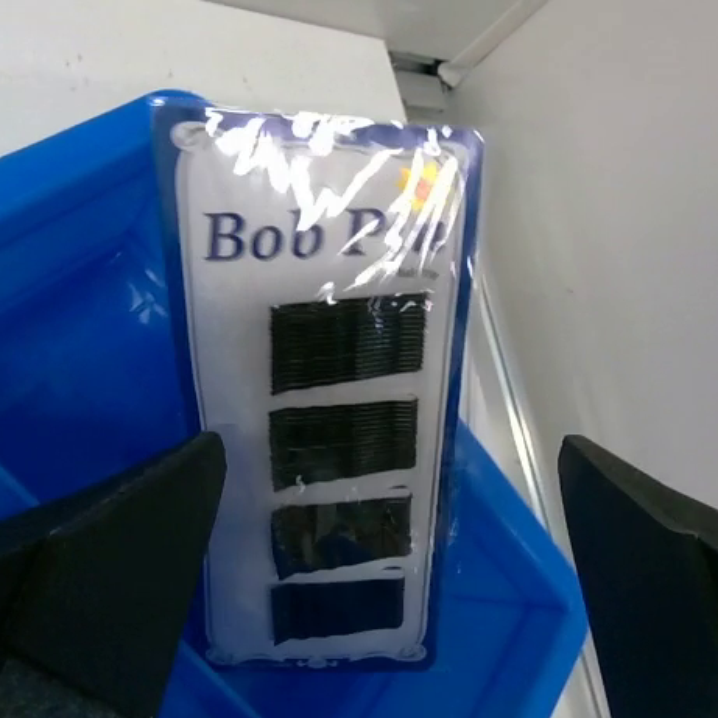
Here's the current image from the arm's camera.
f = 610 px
Relative to the end effector, the blue bin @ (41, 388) falls on the left.
Counting only the direction the gripper points, the blue bin is ahead of the jaw tips by 0.033m.
